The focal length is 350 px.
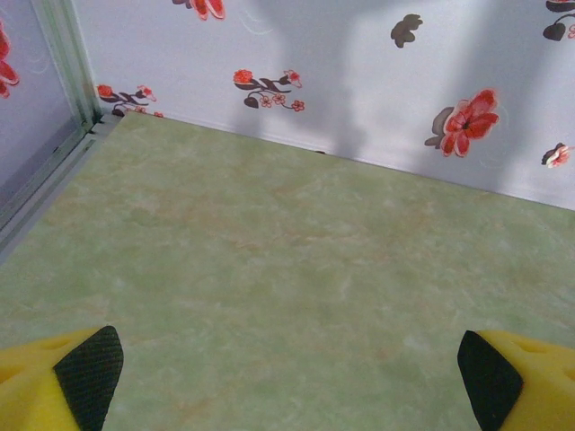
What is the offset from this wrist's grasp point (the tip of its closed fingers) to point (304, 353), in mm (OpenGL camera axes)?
(17, -121, -289)

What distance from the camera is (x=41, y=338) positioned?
0.352m

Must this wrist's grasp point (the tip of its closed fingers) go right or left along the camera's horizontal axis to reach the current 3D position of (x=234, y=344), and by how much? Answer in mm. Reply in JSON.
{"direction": "left", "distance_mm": 59}

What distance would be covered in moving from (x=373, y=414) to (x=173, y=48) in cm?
54.0

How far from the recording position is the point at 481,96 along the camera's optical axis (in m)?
0.499

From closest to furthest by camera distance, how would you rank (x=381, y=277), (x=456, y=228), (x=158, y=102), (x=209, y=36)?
1. (x=381, y=277)
2. (x=209, y=36)
3. (x=456, y=228)
4. (x=158, y=102)

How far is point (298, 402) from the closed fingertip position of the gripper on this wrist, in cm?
30.1

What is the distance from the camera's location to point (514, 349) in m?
0.076

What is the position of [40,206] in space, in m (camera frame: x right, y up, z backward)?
(-0.328, 0.011, -0.465)

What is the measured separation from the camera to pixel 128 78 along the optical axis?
1.853 feet

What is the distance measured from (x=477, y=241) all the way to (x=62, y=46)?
68.7 centimetres

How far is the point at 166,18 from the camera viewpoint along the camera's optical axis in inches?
19.17

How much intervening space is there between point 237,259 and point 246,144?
0.229 metres

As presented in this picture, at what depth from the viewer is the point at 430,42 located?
1.502 ft

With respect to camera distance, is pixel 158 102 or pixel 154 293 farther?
pixel 158 102

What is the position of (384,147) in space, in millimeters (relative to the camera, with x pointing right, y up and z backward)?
(162, 112, -585)

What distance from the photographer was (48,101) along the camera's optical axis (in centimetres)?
52.8

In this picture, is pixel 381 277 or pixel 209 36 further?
pixel 209 36

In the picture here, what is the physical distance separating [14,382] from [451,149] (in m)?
0.611

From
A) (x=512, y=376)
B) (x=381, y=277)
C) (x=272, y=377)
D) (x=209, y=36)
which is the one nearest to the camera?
(x=512, y=376)

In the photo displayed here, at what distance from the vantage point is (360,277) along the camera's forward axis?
45.9 cm

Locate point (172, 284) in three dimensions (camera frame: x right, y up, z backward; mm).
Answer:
(-135, -81, -412)

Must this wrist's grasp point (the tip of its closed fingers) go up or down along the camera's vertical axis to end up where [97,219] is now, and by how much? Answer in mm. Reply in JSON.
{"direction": "up", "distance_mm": 24}

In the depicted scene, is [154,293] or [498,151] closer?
[154,293]

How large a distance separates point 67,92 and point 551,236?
0.814 metres

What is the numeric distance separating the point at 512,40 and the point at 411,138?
7.07 inches

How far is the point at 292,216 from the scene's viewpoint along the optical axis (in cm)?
50.7
